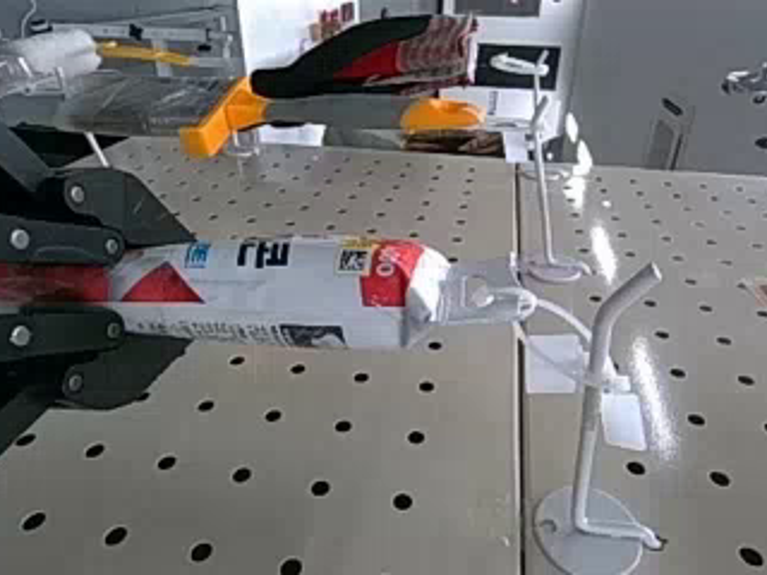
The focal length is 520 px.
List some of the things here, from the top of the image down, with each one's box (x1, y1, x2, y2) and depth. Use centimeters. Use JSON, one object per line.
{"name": "clear plastic package", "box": [55, 72, 235, 137], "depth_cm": 28.4}
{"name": "white metal hook", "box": [527, 96, 590, 283], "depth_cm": 31.4}
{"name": "white metal hook", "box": [568, 264, 662, 549], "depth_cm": 11.1}
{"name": "white price tag", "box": [602, 393, 647, 450], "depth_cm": 21.1}

